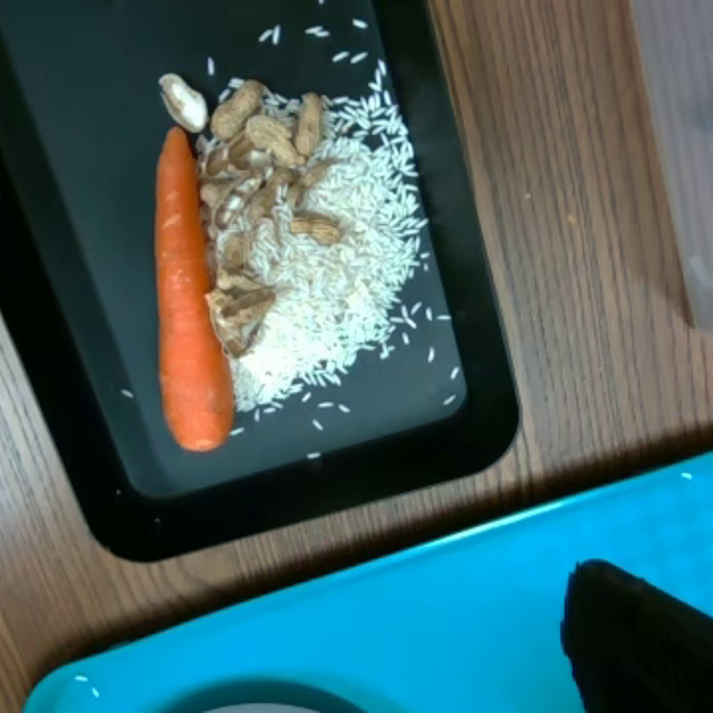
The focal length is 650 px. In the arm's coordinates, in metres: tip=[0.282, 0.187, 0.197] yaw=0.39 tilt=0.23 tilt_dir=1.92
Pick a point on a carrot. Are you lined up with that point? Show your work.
Carrot: at (195, 377)
Spot straight below the gripper: (256, 343)
Gap right in the image ≈ -0.025 m
Gap up in the image ≈ -0.014 m
Image right, in the arm's axes = (cos(yaw), sin(yaw)) = (cos(0.39), sin(0.39)) = (0.925, 0.380)
Image up, in the arm's axes = (-sin(yaw), cos(yaw)) = (-0.380, 0.925)
Move = gap right * image right + gap up * image up = -0.025 * (0.925, 0.380) + (-0.014) * (-0.380, 0.925) = (-0.018, -0.022) m
New position = tip + move = (0.282, 0.187) + (-0.018, -0.022) = (0.264, 0.165) m
Length of the move = sqrt((-0.018)^2 + (-0.022)^2) = 0.028 m
Lined up (within 0.02 m)? 0.028 >= 0.02, so no
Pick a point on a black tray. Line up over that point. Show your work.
Black tray: at (32, 72)
Spot straight below the gripper: (256, 343)
Gap right in the image ≈ -0.095 m
Gap up in the image ≈ 0.109 m
Image right, in the arm's axes = (cos(yaw), sin(yaw)) = (cos(0.39), sin(0.39)) = (0.925, 0.380)
Image up, in the arm's axes = (-sin(yaw), cos(yaw)) = (-0.380, 0.925)
Move = gap right * image right + gap up * image up = -0.095 * (0.925, 0.380) + 0.109 * (-0.380, 0.925) = (-0.129, 0.065) m
New position = tip + move = (0.282, 0.187) + (-0.129, 0.065) = (0.153, 0.252) m
Length of the move = sqrt((-0.129)^2 + 0.065^2) = 0.144 m
Lined up before moving (within 0.02 m)? 0.144 >= 0.02, so no
